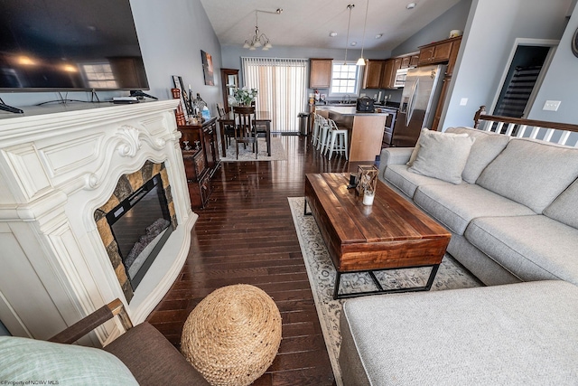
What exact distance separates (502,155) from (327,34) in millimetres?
5318

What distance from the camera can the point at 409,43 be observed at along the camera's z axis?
5906 millimetres

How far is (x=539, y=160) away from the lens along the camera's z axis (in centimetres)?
175

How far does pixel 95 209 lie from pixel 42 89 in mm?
584

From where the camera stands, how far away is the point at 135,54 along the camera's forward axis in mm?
1627

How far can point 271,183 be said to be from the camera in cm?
337

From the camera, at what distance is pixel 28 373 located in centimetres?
43

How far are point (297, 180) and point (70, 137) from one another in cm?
280

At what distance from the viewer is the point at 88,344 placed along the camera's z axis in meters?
1.04

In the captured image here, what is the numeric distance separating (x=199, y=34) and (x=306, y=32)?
9.36 feet

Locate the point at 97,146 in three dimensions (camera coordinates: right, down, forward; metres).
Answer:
(-0.95, -0.23, 1.10)

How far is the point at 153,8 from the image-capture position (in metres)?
2.26

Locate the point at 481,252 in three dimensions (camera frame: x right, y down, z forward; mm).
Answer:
(1352, 418, 1558)

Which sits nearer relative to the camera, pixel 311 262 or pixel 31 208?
pixel 31 208

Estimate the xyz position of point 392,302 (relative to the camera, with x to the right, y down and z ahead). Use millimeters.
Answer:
(433, 457, 930)

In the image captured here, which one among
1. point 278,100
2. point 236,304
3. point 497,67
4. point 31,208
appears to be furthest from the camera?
point 278,100

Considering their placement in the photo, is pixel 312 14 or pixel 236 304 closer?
pixel 236 304

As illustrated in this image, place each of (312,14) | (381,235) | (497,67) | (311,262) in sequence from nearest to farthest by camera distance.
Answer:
(381,235), (311,262), (497,67), (312,14)

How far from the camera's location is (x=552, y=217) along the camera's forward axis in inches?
63.7

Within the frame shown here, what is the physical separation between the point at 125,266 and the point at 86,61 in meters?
1.21

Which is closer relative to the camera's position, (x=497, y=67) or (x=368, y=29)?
(x=497, y=67)

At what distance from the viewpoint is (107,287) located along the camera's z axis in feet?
3.67

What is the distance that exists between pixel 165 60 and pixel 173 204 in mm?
1727
